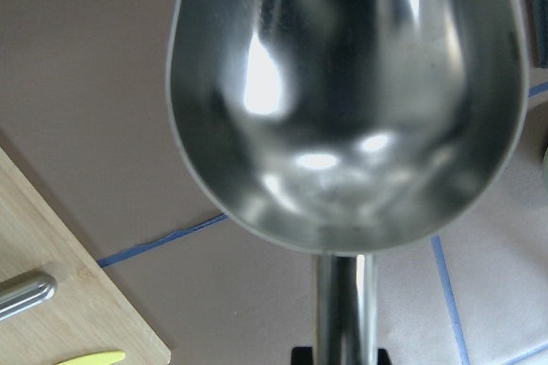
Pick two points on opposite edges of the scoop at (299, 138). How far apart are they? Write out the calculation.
Actual span ≈ 11.1 cm
Edges: (176, 138), (517, 138)
Span in pixels = 517 − 176 = 341 px
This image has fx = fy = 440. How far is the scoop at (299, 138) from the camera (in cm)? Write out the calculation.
Distance = focal length × actual span / span in pixels = 440 × 11.1 / 341 = 14.3 cm
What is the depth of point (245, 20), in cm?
15.3
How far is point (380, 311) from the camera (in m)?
0.533
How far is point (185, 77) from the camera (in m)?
0.152
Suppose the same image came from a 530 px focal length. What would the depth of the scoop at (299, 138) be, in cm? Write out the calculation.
Distance = focal length × actual span / span in pixels = 530 × 11.1 / 341 = 17.3 cm
